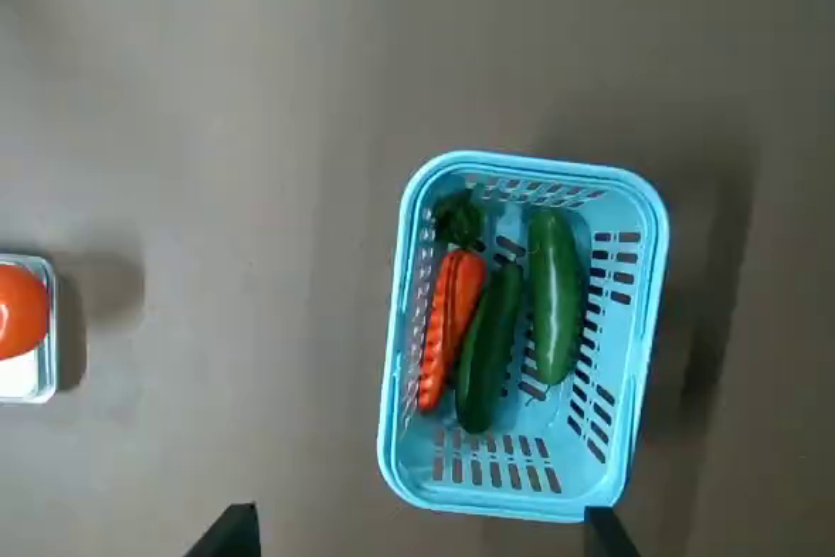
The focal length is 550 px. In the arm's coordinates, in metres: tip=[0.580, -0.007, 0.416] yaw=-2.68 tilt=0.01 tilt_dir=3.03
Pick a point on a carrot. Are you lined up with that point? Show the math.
Carrot: at (450, 326)
Spot straight below the gripper: (445, 328)
Error right in the image ~ 0.004 m
Error up in the image ~ 0.001 m
Image right, in the arm's axes = (cos(yaw), sin(yaw)) = (cos(-2.68), sin(-2.68)) = (-0.895, -0.445)
Image up, in the arm's axes = (-sin(yaw), cos(yaw)) = (0.445, -0.895)
Move = error right * image right + error up * image up = 0.004 * (-0.895, -0.445) + 0.001 * (0.445, -0.895) = (-0.003, -0.003) m
New position = tip + move = (0.580, -0.007) + (-0.003, -0.003) = (0.577, -0.010) m
Distance to move = sqrt((-0.003)**2 + (-0.003)**2) = 0.004 m
Lined up (within 0.02 m)? 0.004 < 0.02, so yes
